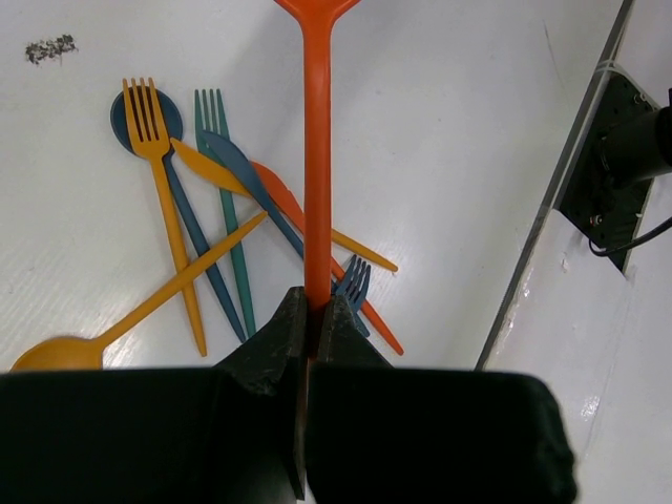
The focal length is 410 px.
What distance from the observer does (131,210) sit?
260 mm

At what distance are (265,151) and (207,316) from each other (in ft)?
0.404

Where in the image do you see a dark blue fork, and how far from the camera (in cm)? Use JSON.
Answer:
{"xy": [352, 284], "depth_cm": 30.8}

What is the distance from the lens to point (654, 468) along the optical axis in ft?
1.406

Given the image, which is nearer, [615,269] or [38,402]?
[38,402]

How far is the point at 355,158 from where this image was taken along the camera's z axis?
1.073 ft

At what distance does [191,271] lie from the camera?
0.855ft

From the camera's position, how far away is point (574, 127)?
1.419 ft

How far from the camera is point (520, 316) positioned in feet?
1.223

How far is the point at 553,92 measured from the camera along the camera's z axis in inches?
16.86

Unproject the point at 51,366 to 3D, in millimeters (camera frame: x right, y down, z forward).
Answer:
(-161, 63, 232)

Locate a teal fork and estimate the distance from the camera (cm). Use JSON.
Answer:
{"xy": [231, 227], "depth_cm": 27.8}

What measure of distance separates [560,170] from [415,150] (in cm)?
17.4

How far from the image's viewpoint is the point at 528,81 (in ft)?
1.363

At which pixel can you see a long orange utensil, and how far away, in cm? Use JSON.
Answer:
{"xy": [316, 126], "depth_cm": 11.9}

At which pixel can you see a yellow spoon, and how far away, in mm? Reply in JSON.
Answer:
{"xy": [63, 352], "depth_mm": 235}

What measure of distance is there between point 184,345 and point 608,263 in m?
0.421

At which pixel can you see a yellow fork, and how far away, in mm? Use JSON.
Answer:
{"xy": [158, 158], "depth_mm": 261}

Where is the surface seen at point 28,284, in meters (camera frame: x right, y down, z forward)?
(-0.177, 0.016, 0.235)

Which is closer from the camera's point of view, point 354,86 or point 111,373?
point 111,373

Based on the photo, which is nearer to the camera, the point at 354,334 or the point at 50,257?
the point at 354,334

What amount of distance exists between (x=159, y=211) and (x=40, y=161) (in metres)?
0.071
